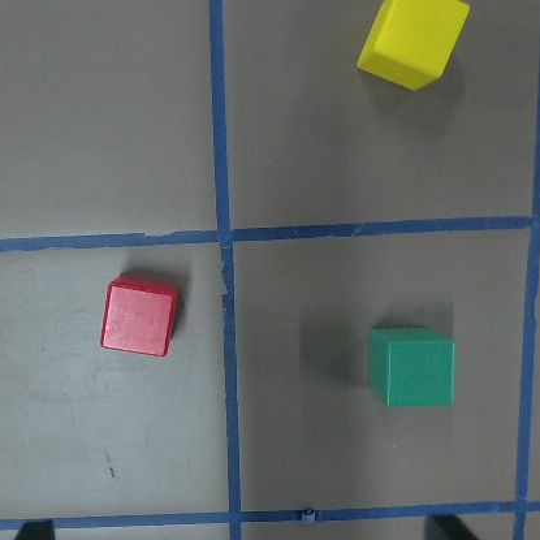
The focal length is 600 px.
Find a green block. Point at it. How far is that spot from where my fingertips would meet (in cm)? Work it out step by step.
Where the fingertips would meet: at (235, 531), depth ≈ 16.0 cm
Green block: at (411, 361), depth ≈ 43.2 cm
Ahead = object depth − fingertip depth = 43.2 − 16.0 = 27.2 cm
Right of the fingertips ≈ 14.7 cm
Down from the fingertips ≈ -2.4 cm
Straight-line distance = √(ahead² + right² + down²) = √(27.2² + 14.7² + (-2.4)²) = 31.0 cm
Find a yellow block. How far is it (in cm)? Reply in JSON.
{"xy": [414, 33], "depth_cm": 39.6}
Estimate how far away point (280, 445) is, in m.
0.499
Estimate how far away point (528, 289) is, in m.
0.473
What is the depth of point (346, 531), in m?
0.512
